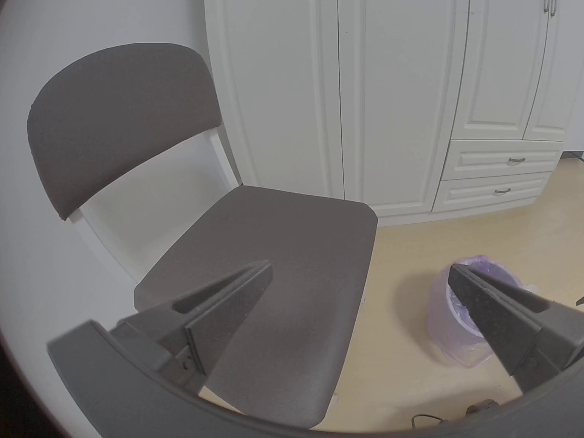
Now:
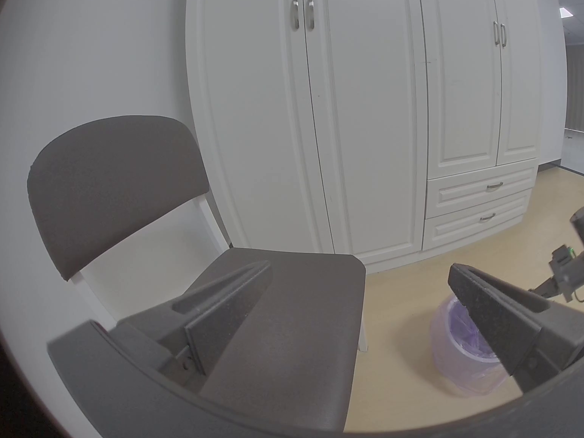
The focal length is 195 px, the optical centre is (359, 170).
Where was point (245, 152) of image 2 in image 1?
[262, 87]
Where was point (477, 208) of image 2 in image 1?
[495, 179]
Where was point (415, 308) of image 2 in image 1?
[416, 267]
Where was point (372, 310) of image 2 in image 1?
[373, 263]
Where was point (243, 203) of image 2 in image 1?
[257, 141]
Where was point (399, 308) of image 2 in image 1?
[400, 265]
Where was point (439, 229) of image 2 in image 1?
[452, 193]
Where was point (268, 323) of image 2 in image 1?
[270, 265]
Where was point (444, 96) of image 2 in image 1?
[482, 54]
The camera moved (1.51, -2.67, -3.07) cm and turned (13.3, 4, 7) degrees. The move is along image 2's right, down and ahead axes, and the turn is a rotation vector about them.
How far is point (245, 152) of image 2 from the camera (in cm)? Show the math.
In image 1: (262, 87)
Lens distortion: too large to triangulate
Estimated depth ≈ 57.4 cm
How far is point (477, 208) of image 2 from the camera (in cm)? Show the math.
In image 1: (495, 179)
Lens distortion: too large to triangulate
Estimated depth ≈ 88.1 cm
